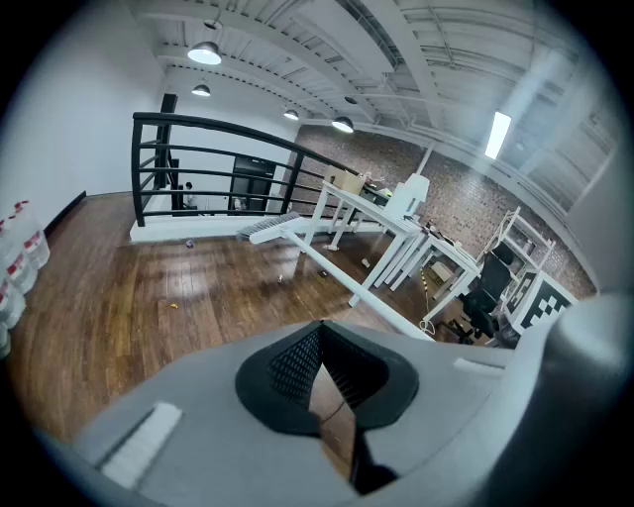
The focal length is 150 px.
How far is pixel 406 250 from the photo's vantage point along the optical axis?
4.282 ft

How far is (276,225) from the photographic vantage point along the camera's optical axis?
0.514m

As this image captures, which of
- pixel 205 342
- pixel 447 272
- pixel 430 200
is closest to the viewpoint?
pixel 205 342

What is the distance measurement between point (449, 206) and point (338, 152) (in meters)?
3.770

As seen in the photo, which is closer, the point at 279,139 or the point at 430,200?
the point at 279,139

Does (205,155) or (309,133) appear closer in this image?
(205,155)

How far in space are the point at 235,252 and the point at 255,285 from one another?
0.411 meters

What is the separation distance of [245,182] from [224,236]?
580.7 cm

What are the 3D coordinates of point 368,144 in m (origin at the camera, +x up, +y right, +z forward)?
(3.134, 1.477, 3.774)

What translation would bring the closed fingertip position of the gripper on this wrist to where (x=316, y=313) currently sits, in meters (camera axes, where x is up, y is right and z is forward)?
(-0.405, -0.019, 0.913)

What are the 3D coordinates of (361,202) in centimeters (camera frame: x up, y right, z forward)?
(33.6, 30.5, 101.5)

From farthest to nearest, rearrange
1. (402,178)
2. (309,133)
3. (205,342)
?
(309,133) > (402,178) > (205,342)

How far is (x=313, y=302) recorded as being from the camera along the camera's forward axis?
3.597 feet

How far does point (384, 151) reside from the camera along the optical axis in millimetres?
3468

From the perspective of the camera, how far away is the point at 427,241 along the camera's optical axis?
50.19 inches

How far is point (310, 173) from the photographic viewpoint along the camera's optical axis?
159.3cm

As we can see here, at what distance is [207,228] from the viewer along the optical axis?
1.211m

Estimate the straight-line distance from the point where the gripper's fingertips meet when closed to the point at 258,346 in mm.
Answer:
57

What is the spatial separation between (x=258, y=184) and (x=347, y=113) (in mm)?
4678

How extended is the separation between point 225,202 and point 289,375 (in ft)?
22.693

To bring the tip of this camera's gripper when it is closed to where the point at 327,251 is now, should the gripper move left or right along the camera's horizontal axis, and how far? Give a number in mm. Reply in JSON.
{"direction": "right", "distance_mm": 106}

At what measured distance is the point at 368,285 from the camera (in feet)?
3.509

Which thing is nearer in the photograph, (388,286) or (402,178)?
(388,286)

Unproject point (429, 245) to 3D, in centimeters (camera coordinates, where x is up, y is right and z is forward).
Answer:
(4.4, 109.0, 126.9)

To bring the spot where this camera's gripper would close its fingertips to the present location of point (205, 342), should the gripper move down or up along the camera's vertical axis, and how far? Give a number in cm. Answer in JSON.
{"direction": "down", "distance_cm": 42.2}

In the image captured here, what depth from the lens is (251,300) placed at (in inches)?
35.91

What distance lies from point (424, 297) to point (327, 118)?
636.8cm
